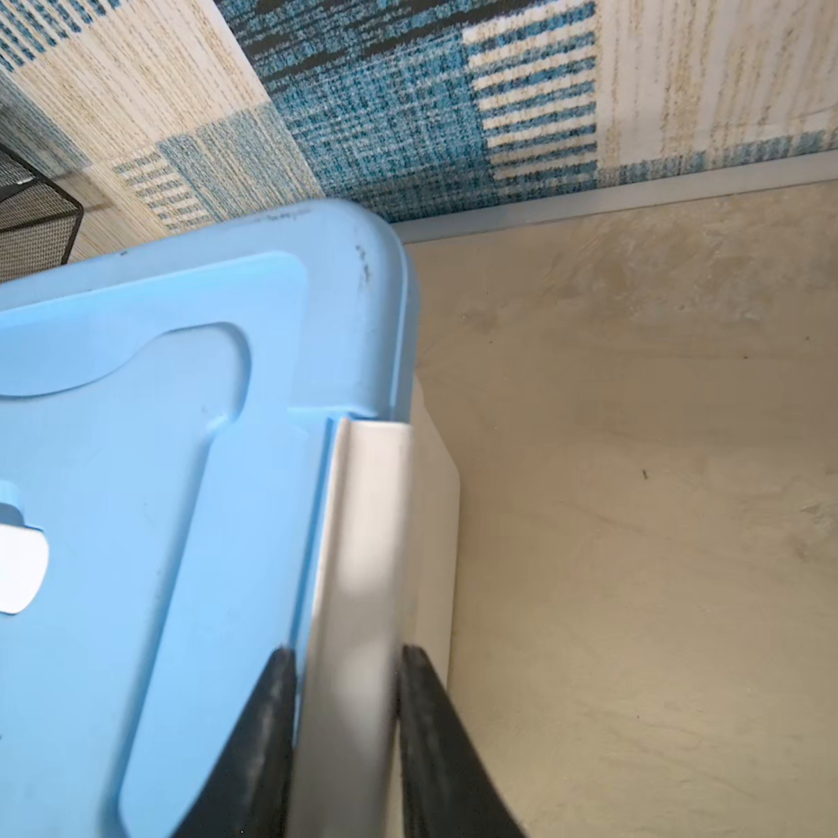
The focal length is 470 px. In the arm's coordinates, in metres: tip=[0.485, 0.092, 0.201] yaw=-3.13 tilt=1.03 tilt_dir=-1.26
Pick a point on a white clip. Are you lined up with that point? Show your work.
White clip: pixel (364, 543)
Going straight down, the gripper lands at: (343, 683)
Gap right in the picture ≈ 0.008 m
Gap up in the picture ≈ 0.024 m
Picture right, in the arm's axes = (cos(yaw), sin(yaw)) = (cos(-3.13), sin(-3.13)) = (-1.000, -0.012)
Picture up, in the arm's axes = (-sin(yaw), cos(yaw)) = (0.012, -1.000)
Move = gap right * picture right + gap up * picture up = 0.008 * (-1.000, -0.012) + 0.024 * (0.012, -1.000) = (-0.008, -0.024) m
Goal = tip + move = (0.485, 0.092) + (-0.008, -0.024) = (0.477, 0.068) m
Distance to move = sqrt((-0.008)^2 + (-0.024)^2) = 0.025 m
Lined up (within 0.02 m)? 0.025 >= 0.02, so no
